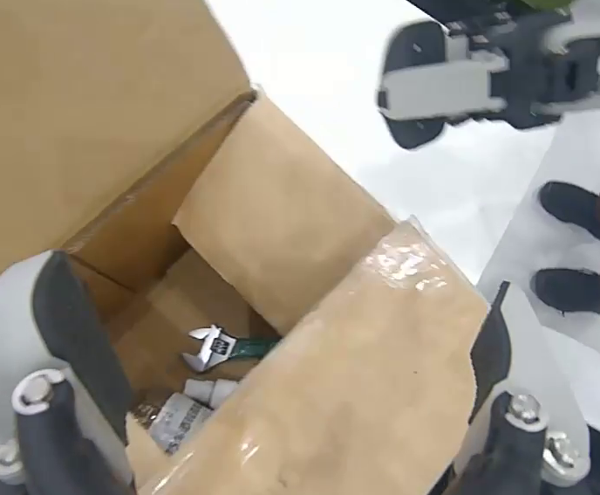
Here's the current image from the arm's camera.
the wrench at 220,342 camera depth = 14.4 inches
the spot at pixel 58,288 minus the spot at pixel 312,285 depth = -7.8 inches
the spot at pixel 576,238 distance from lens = 45.7 inches
